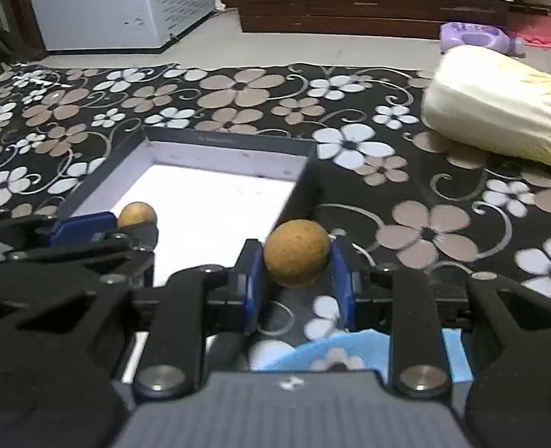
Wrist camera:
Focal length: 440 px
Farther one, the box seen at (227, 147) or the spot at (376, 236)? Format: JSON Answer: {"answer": "box seen at (227, 147)"}
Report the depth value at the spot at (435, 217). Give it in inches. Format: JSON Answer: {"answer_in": 12.7}
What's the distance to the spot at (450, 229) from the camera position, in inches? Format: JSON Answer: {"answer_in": 12.3}
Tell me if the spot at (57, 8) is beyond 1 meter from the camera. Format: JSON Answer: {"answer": true}
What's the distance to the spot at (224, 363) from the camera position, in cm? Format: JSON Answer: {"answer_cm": 23.9}
